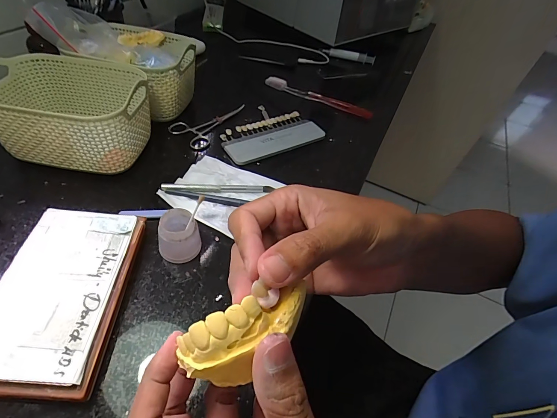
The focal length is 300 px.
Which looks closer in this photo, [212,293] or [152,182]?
[212,293]

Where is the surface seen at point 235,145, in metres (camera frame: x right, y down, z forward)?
(-0.058, -0.086, 0.402)

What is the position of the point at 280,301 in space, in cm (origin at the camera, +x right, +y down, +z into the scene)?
(0.0, 4.5, 14.9)

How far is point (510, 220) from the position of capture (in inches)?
13.20

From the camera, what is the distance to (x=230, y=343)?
12.8 centimetres

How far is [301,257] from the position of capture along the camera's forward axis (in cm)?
14.9

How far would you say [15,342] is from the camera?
0.193 meters

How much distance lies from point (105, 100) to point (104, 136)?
0.121 m

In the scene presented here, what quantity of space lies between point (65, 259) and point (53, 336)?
0.064 m

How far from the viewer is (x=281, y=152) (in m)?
0.410

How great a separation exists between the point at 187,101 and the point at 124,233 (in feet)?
0.818

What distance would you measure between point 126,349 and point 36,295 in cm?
8.0

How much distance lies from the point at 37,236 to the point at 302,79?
553 mm

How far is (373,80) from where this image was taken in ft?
2.217

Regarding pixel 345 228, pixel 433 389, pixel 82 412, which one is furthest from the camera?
pixel 433 389

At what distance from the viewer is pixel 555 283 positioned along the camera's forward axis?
0.281 metres

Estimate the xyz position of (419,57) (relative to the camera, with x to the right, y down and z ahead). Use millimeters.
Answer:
(443, -486, 1018)

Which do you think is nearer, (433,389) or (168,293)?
(168,293)

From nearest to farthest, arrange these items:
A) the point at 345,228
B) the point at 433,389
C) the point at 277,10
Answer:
the point at 345,228 < the point at 433,389 < the point at 277,10

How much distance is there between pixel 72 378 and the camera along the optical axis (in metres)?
0.187

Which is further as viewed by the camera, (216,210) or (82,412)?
(216,210)

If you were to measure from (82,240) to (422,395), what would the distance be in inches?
14.38

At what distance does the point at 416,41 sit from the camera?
0.950 m
